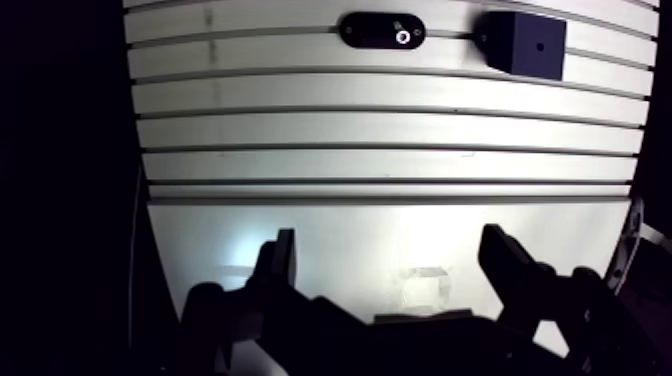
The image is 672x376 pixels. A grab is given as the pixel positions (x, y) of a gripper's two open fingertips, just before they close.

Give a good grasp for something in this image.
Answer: [[384, 11], [395, 59]]

